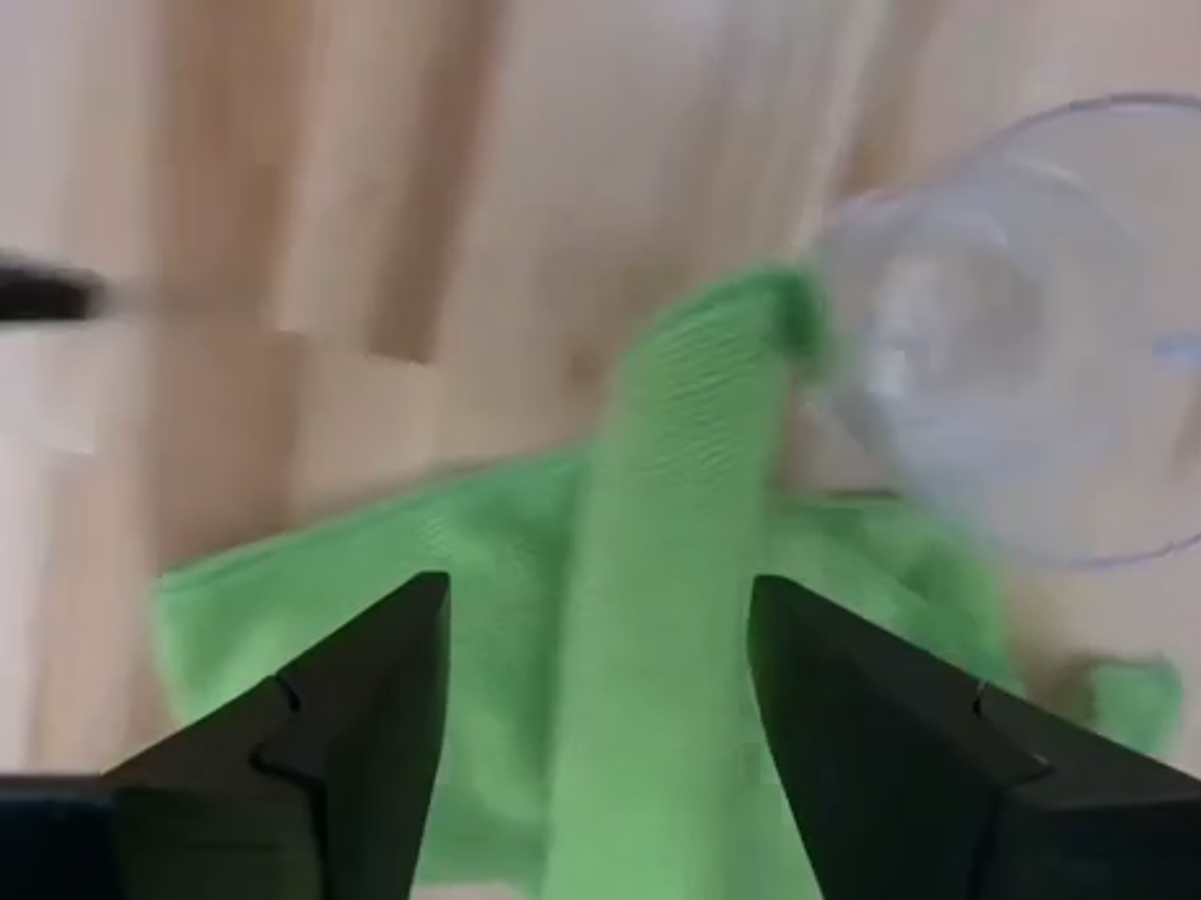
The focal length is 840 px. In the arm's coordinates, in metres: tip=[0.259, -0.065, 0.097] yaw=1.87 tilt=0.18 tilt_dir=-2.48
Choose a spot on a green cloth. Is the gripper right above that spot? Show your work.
Green cloth: at (612, 798)
Going straight down, the gripper lands at: (607, 481)
Error right in the image: about 0.001 m
Error up in the image: about -0.080 m
Image right, in the arm's axes = (cos(yaw), sin(yaw)) = (cos(1.87), sin(1.87)) = (-0.295, 0.956)
Image up, in the arm's axes = (-sin(yaw), cos(yaw)) = (-0.956, -0.295)
Move = error right * image right + error up * image up = 0.001 * (-0.295, 0.956) + (-0.080) * (-0.956, -0.295) = (0.076, 0.025) m
Target = tip + move = (0.259, -0.065) + (0.076, 0.025) = (0.335, -0.040) m
Length of the move = sqrt(0.076^2 + 0.025^2) = 0.080 m
Lined up (within 0.02 m)? 0.080 >= 0.02, so no
